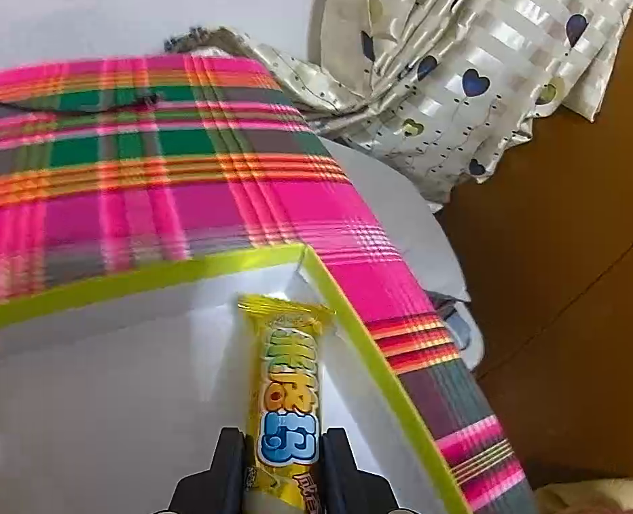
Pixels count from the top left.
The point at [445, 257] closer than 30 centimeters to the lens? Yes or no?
no
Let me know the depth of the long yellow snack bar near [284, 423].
about 11.0 centimeters
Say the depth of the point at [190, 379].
about 15.4 centimeters
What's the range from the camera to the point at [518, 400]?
about 82.7 centimeters
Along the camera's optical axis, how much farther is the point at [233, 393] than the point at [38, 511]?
about 5.9 centimeters
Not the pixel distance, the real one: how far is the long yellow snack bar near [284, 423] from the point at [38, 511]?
about 9.4 centimeters
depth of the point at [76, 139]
about 24.0 centimeters
